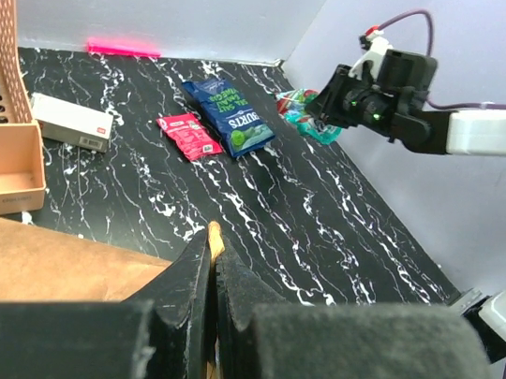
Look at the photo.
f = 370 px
**Question:** Please report the distance between the lens and the pink-red packet near (183, 128). (Unit: metres)
**Answer:** The camera is 0.673 meters from the pink-red packet near (183, 128).

**Question:** distance from camera to the small blue packet near (244, 132), in metres?
**Answer:** Depth: 0.712 meters.

**Question:** Estimate the actual length of the small blue packet near (244, 132). (Unit: metres)
**Answer:** 0.176 meters, roughly.

